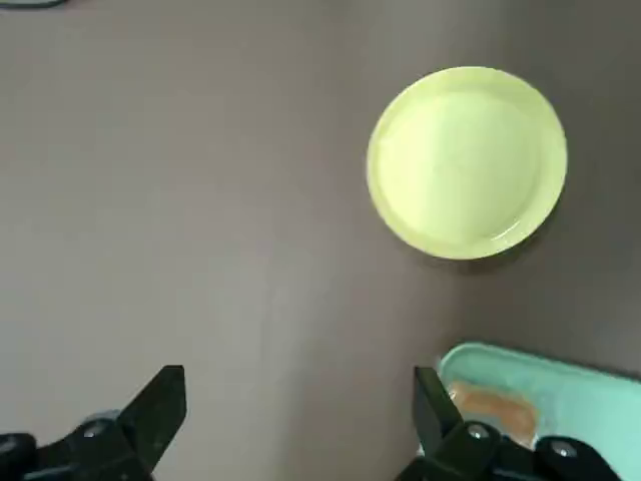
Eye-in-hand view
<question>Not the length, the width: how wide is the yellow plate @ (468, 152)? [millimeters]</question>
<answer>roughly 187 millimeters</answer>
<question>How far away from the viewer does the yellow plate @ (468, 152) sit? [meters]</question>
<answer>0.388 meters or so.</answer>
